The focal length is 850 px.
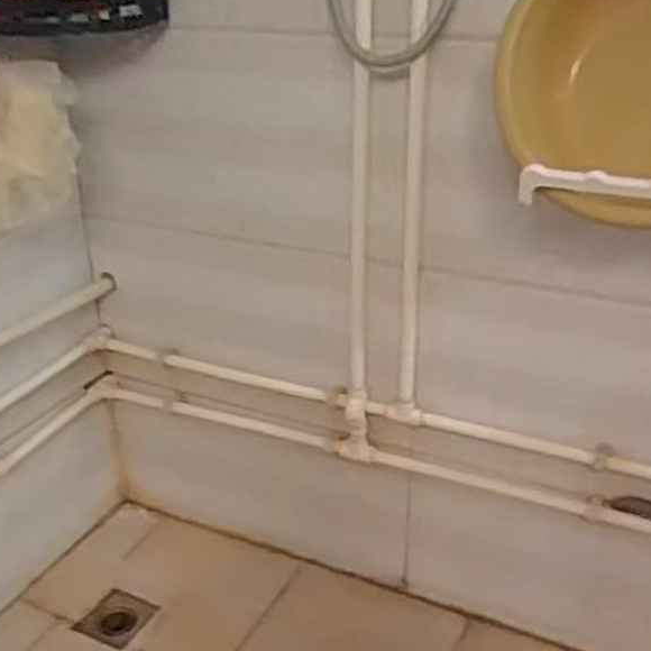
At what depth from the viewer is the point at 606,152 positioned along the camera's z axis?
38.39 inches

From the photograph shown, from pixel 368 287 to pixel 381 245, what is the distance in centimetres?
6.7

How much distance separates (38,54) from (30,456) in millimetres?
636

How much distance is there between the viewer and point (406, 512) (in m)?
1.361

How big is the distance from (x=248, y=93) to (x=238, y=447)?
1.979ft

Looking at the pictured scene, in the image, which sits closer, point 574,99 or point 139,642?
point 574,99

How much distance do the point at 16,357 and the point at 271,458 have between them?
0.454 m

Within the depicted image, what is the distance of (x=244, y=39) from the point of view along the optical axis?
46.26 inches

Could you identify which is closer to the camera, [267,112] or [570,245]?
[570,245]

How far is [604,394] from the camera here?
1117 millimetres

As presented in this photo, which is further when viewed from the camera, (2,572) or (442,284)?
(2,572)

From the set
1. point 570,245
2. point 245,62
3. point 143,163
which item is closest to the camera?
point 570,245

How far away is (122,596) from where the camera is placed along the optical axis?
1.427 metres

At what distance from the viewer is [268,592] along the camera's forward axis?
1.419 meters

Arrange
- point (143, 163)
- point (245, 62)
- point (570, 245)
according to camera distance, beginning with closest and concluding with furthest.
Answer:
point (570, 245) < point (245, 62) < point (143, 163)

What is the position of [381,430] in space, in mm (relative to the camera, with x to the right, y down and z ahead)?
(85, 161, 1302)

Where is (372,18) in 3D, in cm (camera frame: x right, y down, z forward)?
(5.5, -36.8, 104.0)

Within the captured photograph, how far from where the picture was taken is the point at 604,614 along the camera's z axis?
1.307m

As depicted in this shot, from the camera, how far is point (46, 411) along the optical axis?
140.7 cm

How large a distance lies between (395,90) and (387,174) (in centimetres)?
10.8

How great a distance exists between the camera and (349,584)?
1.439 metres

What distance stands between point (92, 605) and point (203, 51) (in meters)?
0.908

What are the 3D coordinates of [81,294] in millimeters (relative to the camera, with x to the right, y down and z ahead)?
(-414, -52, 1424)
